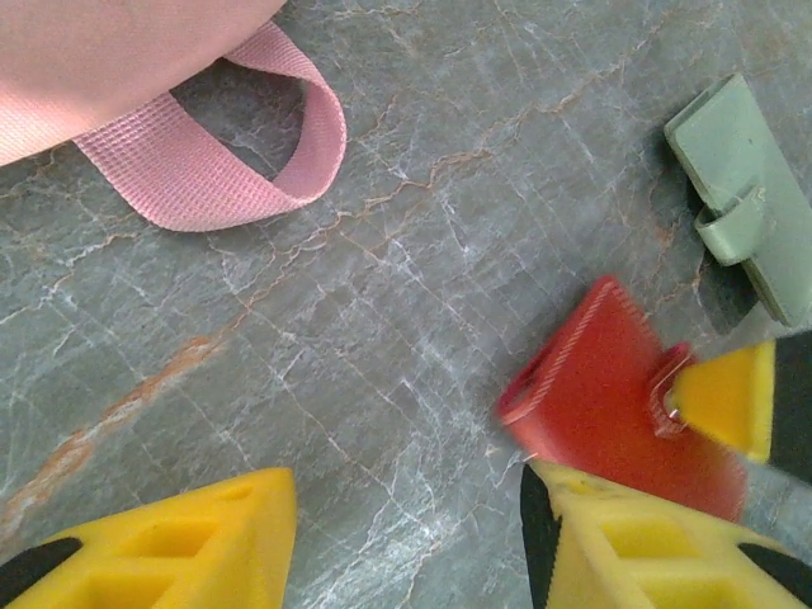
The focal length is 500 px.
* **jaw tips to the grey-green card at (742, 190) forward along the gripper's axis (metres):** 0.160
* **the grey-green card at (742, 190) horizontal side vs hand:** right
